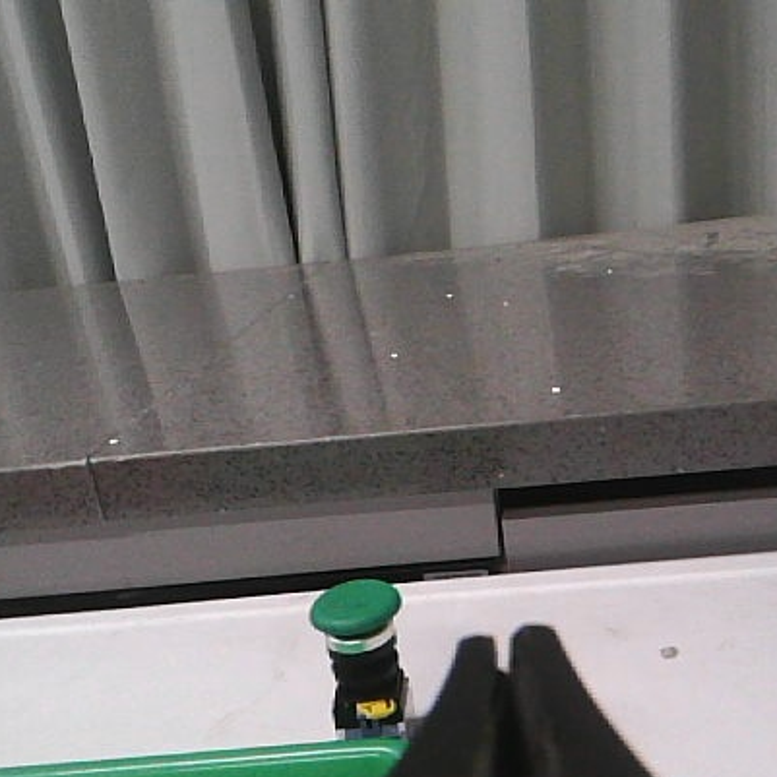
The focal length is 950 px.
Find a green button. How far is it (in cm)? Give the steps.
Pixel: (355, 609)
Edge pixels: (312, 609), (398, 609)
Apparent size = 398 − 312 = 86 px
Real size ≈ 3.6 cm
Distance from the camera = focal length × real size ÷ apparent size = 950 × 3.6 ÷ 86 = 39.8 cm
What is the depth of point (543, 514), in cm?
55.9
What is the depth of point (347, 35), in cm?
104.0
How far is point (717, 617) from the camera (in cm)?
50.0
